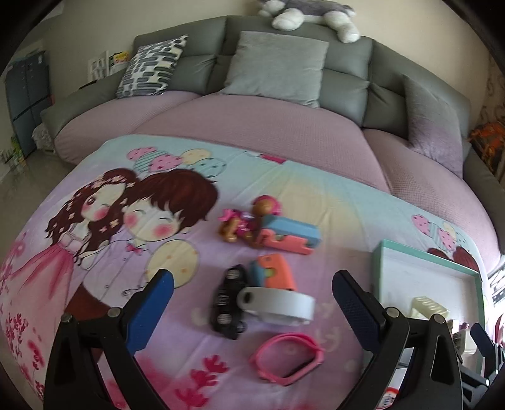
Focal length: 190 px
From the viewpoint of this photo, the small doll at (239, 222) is 212 mm away.
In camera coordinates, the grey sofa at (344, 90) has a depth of 666 mm.
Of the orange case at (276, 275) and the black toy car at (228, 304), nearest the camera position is the black toy car.
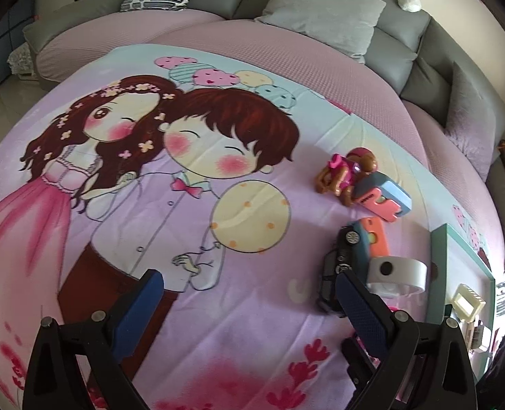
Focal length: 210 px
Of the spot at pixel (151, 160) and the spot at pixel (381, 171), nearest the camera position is the spot at pixel (151, 160).
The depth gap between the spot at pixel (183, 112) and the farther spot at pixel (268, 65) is 137 mm.
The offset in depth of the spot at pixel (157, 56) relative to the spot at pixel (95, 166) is 107 mm.
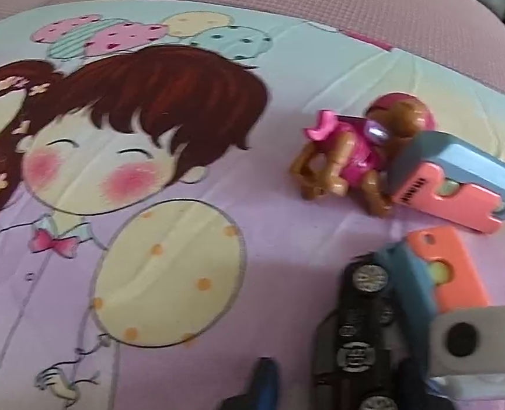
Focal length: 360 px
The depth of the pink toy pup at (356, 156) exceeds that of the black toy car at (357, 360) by 49 mm.
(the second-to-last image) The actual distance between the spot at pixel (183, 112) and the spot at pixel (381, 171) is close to 250 mm.
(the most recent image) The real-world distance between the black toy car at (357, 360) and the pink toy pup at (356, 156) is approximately 85 mm.
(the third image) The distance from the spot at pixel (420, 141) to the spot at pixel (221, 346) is 115 mm.
